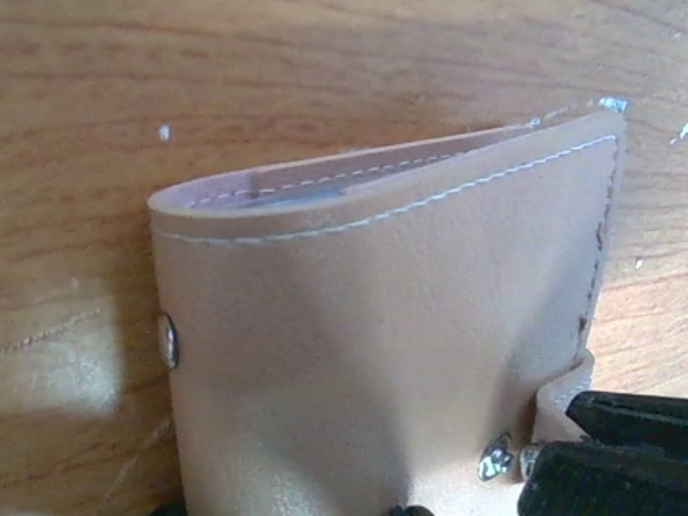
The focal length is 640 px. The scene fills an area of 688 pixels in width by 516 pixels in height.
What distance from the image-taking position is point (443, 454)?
0.314ft

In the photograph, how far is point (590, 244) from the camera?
0.109m

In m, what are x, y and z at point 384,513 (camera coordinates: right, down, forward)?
(0.006, 0.036, 0.088)

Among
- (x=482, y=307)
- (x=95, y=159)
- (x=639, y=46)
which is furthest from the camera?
(x=639, y=46)

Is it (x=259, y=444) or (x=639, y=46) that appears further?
(x=639, y=46)

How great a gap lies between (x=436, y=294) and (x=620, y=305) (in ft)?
0.336

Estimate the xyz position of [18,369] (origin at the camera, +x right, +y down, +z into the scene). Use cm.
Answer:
(-3.7, 1.3, 7.0)

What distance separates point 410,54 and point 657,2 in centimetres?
6.9

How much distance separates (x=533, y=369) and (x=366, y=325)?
0.046 meters

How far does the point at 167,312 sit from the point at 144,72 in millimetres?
27

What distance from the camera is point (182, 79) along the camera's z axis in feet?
0.244

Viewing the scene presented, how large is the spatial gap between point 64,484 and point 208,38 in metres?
0.058

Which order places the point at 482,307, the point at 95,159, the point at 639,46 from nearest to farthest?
1. the point at 95,159
2. the point at 482,307
3. the point at 639,46

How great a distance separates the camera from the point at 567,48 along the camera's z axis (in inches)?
4.79

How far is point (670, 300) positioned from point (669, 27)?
79 millimetres

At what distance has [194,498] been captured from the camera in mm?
79

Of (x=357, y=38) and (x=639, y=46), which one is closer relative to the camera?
(x=357, y=38)

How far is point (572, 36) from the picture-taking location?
0.122 metres

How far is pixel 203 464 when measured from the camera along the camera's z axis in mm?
76

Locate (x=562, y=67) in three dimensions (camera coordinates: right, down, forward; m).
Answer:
(0.039, -0.034, 0.123)

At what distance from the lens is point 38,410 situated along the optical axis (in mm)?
72

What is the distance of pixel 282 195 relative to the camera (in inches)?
3.28

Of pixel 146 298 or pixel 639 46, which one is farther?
pixel 639 46
